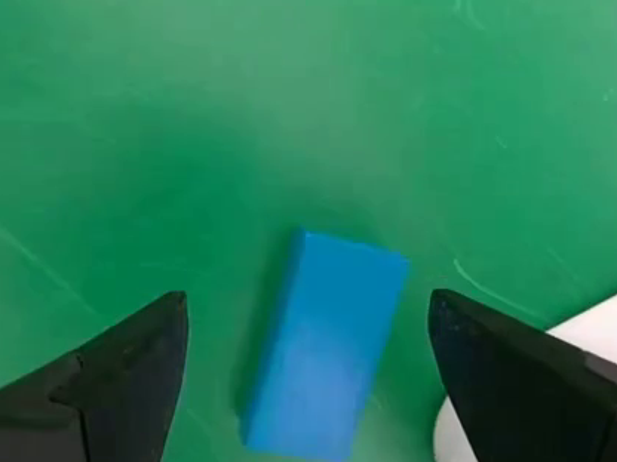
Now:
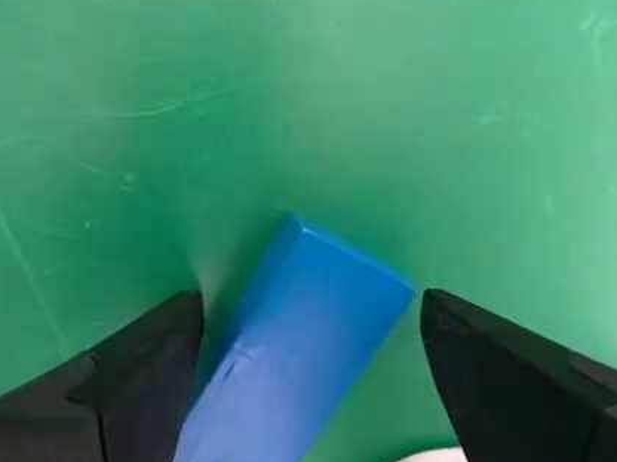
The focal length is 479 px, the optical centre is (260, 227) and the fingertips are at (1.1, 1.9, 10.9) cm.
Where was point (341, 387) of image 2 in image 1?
[373, 359]
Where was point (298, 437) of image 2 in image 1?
[348, 410]
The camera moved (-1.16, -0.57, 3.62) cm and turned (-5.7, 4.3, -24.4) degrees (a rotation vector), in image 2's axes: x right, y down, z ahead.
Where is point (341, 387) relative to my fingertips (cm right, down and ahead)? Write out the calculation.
In image 1: (373, 359)
Lens distortion: small
Without the rotation = (373, 359) rotated by (5.7, -4.3, 24.4) degrees = (282, 335)
Parallax in x = 282 − 341 = -59 px
Pixels from centre = 282 − 260 = 22 px
Depth = (focal length × move right − pixels from centre × move ahead) ÷ parallax = (479 × (-1.16) − 22 × 3.62) ÷ (-59) = (-555.64 − 79.64) ÷ (-59) = -635.28 ÷ (-59) = 10.8 cm
Right of the camera = (x − centre x) × depth ÷ focal length = (341 − 260) × 10.8 ÷ 479 = 1.8 cm
Down from the camera = (y − centre y) × depth ÷ focal length = (387 − 227) × 10.8 ÷ 479 = 3.6 cm
Offset = (right, down, depth) − fingertips = (1.8, 3.6, 10.8) − (1.1, 1.9, 10.9) = (0.7, 1.7, -0.1) cm
Is that point where the fingertips would close? maybe
